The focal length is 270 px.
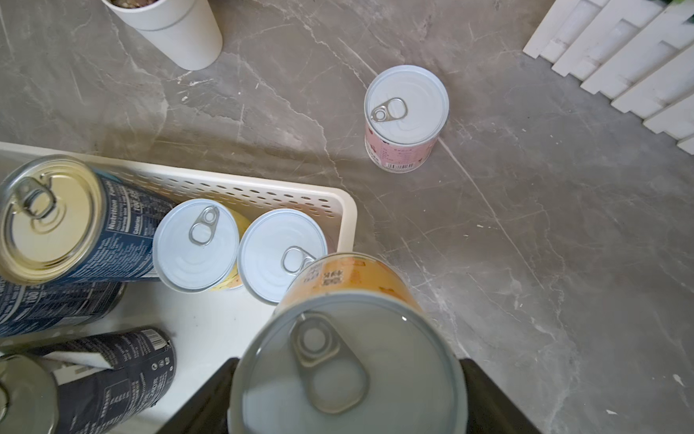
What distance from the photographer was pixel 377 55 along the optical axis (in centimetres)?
32.8

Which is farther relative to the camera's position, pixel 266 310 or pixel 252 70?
pixel 252 70

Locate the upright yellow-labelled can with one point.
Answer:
[344,352]

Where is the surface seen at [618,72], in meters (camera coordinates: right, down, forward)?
(0.273, -0.136, 0.271)

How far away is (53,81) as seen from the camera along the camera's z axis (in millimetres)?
341

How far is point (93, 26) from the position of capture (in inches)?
14.02

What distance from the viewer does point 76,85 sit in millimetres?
339

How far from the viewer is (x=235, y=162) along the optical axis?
30.8 cm

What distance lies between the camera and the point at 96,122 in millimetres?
327

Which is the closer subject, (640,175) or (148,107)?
(640,175)

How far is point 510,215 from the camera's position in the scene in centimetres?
28.1

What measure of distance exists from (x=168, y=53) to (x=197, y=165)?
0.123 metres

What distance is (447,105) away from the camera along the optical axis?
0.789 ft

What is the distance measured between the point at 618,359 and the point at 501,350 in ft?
0.349

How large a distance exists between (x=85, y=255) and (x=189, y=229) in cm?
6.6

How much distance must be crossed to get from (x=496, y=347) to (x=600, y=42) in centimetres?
29.4

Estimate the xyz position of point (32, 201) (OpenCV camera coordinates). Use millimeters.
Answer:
(-223, -10, 187)

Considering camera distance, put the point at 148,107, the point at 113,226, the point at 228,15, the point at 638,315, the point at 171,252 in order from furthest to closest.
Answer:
the point at 228,15
the point at 148,107
the point at 638,315
the point at 171,252
the point at 113,226
